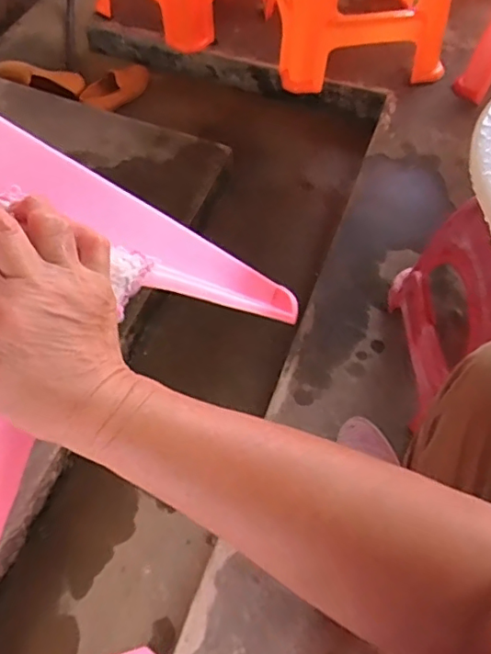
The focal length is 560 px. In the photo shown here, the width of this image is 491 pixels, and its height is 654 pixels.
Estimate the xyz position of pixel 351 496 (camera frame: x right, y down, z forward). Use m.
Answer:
(0.054, 0.087, 0.306)

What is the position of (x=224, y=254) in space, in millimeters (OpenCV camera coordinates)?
(-22, -78, 594)

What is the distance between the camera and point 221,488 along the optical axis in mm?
311

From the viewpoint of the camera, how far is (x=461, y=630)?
278 mm

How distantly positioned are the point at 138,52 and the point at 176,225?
1.27m

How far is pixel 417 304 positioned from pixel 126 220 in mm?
554

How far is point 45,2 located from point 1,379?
5.837ft

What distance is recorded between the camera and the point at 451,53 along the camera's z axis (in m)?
1.51

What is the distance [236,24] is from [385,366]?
1085 mm

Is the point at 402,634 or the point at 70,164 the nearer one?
the point at 402,634

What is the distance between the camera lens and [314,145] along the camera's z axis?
54.28 inches

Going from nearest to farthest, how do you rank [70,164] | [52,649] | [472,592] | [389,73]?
[472,592], [70,164], [52,649], [389,73]

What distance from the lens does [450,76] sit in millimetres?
1436

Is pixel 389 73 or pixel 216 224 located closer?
pixel 216 224

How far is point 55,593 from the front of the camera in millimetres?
918

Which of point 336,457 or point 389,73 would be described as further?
point 389,73

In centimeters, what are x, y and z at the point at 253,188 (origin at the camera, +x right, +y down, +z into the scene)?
(2.0, -35.1, 138.9)

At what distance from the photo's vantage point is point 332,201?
4.365 feet

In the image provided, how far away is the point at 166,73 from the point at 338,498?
1.48 meters

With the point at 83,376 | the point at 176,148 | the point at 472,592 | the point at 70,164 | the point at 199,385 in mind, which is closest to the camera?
the point at 472,592

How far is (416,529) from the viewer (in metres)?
0.29

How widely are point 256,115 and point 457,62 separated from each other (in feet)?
1.92

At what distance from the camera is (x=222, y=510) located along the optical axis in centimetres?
31.3
